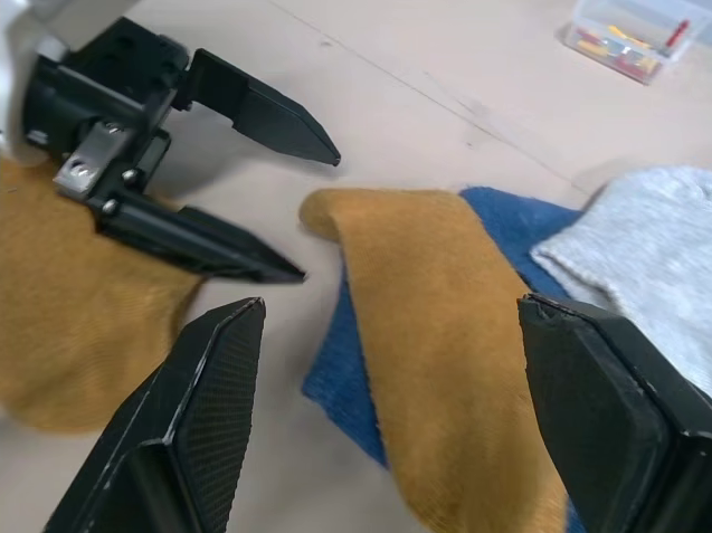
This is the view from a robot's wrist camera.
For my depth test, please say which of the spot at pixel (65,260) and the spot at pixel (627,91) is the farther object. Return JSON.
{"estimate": "spot at pixel (627,91)"}
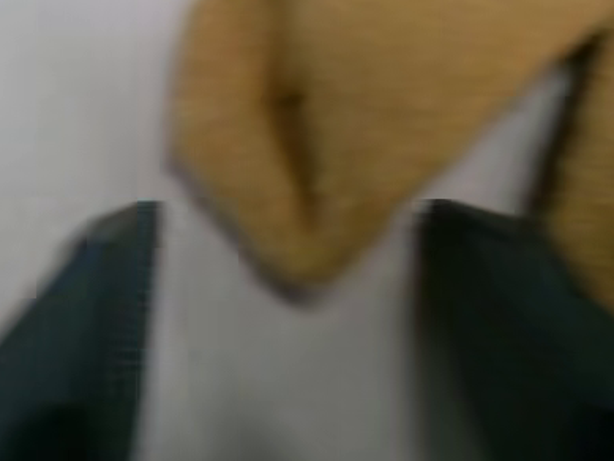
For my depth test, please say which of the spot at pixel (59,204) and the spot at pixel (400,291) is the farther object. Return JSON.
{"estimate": "spot at pixel (59,204)"}
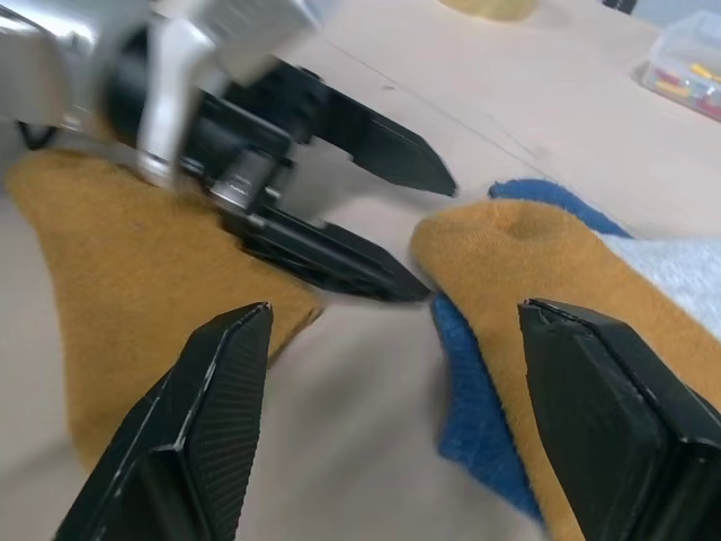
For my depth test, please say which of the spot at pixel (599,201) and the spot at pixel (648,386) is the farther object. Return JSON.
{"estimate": "spot at pixel (599,201)"}
